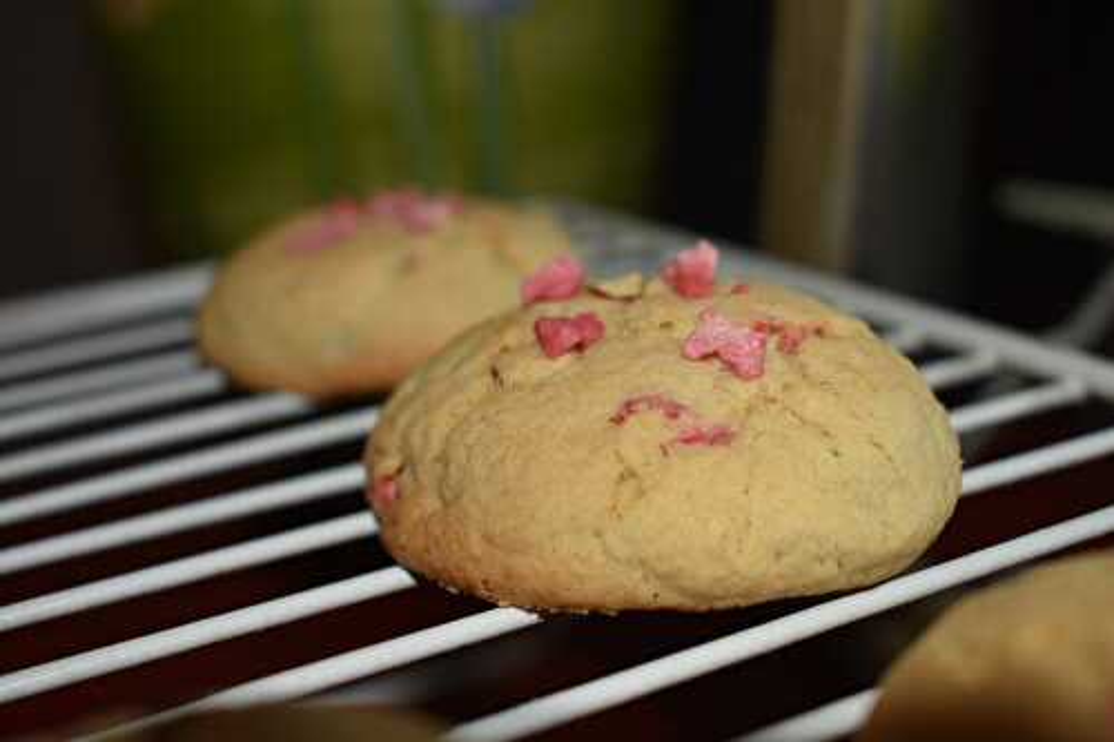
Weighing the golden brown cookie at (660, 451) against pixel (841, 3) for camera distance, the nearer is the golden brown cookie at (660, 451).
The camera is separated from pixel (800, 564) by 23 centimetres.
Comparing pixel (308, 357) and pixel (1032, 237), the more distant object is pixel (1032, 237).
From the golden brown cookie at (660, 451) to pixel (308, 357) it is 8 centimetres.
